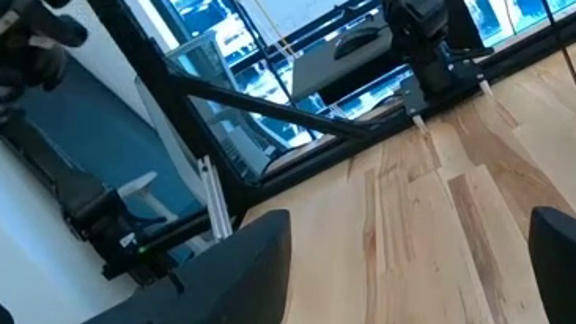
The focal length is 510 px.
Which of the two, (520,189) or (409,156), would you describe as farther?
(409,156)

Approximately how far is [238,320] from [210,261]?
0.01 m

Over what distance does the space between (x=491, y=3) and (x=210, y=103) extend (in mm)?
662

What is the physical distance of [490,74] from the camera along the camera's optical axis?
2.335ft

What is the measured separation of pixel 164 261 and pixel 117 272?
8.0 centimetres

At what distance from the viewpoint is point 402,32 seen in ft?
2.26

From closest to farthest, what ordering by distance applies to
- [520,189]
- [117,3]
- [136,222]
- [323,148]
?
[520,189], [117,3], [323,148], [136,222]

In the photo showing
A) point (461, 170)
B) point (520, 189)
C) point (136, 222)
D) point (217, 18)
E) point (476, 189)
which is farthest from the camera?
point (217, 18)

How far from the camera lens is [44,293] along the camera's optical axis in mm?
3022

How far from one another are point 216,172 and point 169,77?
0.16m

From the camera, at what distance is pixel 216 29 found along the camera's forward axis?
11.921ft

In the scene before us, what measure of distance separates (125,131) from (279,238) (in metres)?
3.60

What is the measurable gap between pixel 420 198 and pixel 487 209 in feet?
0.32

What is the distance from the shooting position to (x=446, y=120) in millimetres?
693

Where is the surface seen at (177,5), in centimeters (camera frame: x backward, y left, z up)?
(-363.6, 75.1, 108.5)

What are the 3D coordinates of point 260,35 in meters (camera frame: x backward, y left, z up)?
(-3.547, 0.178, 0.872)

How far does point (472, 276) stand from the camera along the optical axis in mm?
382

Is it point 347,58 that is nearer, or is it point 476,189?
point 476,189

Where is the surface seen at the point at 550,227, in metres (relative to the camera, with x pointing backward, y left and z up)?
(-0.089, -0.048, -0.012)

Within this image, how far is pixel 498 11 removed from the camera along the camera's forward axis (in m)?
1.07

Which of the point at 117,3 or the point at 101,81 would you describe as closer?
the point at 117,3

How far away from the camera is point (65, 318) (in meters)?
3.05

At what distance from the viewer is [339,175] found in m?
0.74
